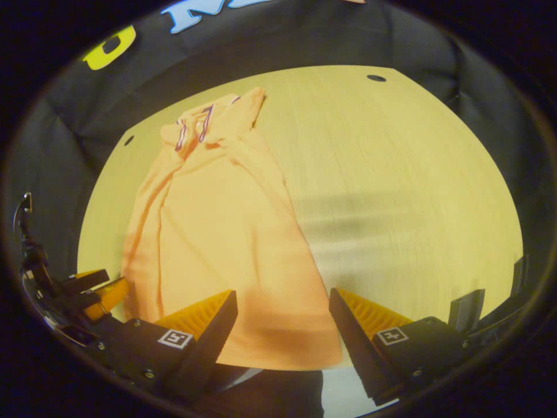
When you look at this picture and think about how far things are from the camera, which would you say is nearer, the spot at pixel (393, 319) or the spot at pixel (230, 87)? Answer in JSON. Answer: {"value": "spot at pixel (393, 319)"}
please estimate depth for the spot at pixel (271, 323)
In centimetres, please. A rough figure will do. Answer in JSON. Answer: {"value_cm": 16}
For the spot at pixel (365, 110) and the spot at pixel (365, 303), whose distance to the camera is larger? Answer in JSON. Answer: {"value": "spot at pixel (365, 110)"}
